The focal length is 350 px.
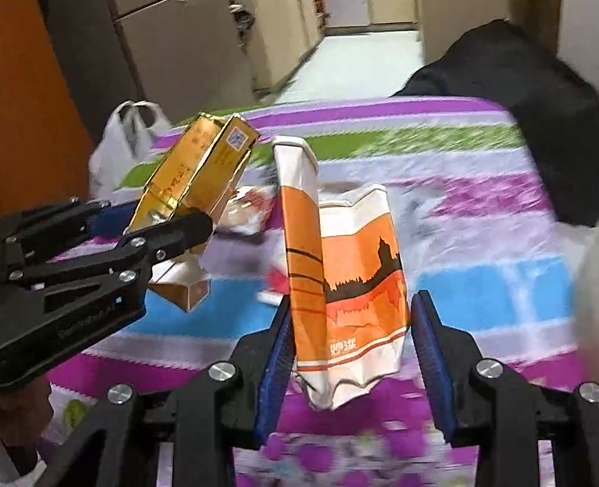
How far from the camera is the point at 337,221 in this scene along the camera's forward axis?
14.2 centimetres

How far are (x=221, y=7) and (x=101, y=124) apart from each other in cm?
62.5

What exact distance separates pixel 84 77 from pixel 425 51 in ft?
4.836

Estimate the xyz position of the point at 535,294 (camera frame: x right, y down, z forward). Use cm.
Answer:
(18.6, 4.4, 23.2)

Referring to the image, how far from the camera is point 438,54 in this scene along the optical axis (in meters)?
1.416

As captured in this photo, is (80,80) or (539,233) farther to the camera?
(80,80)

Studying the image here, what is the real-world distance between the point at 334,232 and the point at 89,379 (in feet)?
0.960

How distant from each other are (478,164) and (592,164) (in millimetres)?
911

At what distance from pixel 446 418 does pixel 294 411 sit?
180 mm

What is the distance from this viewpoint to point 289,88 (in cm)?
206.8

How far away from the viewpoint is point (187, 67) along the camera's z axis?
1.032 m

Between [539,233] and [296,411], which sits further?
[539,233]

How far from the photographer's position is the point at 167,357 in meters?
0.278

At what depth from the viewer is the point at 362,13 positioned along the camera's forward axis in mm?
2631

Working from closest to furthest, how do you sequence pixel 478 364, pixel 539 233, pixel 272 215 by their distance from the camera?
1. pixel 478 364
2. pixel 539 233
3. pixel 272 215

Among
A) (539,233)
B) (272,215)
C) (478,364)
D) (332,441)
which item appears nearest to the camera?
(478,364)

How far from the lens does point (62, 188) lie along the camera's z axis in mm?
906

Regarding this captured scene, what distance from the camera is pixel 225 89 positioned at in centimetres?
126.3

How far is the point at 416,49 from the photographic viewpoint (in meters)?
2.209

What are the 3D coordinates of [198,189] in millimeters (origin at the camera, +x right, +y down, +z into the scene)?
(-54, -28, 181)

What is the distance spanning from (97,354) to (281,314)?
28.3 centimetres

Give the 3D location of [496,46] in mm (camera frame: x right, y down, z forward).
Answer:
(737, -764, 1038)

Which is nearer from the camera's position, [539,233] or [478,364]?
[478,364]
